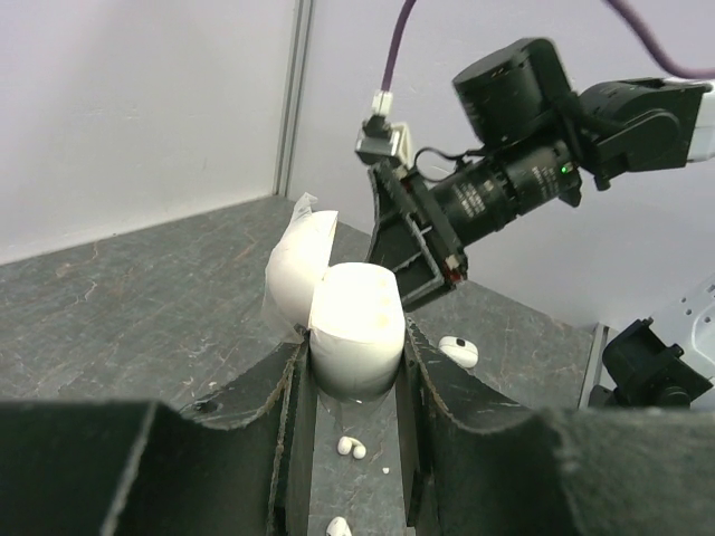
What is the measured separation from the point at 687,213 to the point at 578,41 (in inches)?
12.19

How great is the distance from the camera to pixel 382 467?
0.422 metres

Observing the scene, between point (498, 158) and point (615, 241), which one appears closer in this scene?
point (498, 158)

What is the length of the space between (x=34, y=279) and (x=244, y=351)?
29.5 cm

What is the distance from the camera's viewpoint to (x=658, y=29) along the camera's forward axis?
0.605 meters

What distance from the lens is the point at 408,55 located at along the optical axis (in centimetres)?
79.4

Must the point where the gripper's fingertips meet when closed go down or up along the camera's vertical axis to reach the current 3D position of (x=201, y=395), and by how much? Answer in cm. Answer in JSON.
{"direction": "down", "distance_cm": 11.2}

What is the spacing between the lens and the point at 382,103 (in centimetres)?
36.6

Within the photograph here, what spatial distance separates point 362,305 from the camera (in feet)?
0.372

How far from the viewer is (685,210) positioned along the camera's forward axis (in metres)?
0.657

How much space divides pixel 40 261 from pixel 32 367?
0.719 ft

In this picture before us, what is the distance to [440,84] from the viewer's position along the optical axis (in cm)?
78.3

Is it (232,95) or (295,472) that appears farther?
(232,95)

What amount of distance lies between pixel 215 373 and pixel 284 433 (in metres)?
0.445

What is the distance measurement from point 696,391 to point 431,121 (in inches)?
23.32

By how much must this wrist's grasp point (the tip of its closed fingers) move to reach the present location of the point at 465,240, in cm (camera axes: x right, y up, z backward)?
(7.6, 4.0, -17.3)

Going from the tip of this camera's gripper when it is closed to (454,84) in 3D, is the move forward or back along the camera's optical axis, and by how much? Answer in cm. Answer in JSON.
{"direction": "forward", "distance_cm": 14.5}

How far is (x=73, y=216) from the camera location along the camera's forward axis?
657 millimetres

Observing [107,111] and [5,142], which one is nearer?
[5,142]

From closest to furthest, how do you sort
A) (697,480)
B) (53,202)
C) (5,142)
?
(697,480) < (5,142) < (53,202)

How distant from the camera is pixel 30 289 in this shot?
538 mm

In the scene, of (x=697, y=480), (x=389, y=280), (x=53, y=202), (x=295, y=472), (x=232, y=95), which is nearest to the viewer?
(x=697, y=480)

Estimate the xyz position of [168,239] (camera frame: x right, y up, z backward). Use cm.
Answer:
(-32.2, 5.0, -71.8)

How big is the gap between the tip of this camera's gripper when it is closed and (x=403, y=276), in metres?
0.170

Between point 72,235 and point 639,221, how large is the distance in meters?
0.884

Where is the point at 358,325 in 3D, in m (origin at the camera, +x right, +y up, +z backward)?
(-0.001, -0.013, -0.104)

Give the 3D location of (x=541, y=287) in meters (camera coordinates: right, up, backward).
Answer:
(0.326, -0.032, -0.802)
